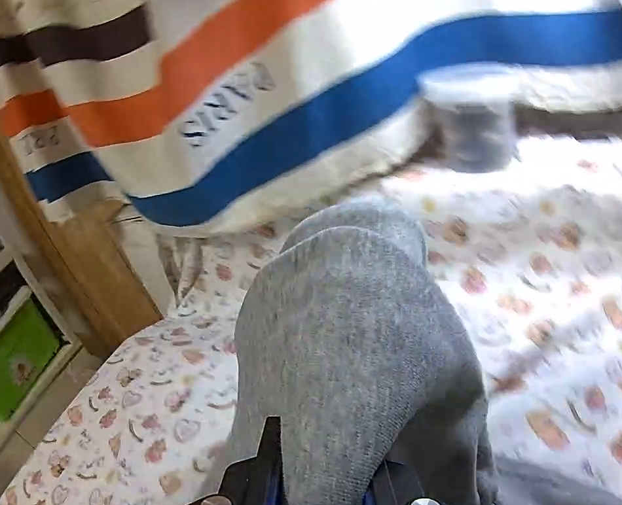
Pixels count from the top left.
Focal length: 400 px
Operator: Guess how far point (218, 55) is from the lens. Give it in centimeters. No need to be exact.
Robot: 39 cm
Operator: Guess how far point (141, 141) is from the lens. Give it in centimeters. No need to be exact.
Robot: 48 cm
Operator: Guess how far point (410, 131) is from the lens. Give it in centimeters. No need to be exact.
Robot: 42 cm
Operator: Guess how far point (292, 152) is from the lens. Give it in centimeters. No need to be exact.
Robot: 45 cm
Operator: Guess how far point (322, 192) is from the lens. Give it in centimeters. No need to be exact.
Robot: 47 cm
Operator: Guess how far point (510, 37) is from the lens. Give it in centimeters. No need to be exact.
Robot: 34 cm
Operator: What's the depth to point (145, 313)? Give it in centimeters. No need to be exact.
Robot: 125 cm
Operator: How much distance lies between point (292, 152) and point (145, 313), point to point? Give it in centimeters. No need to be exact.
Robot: 101 cm
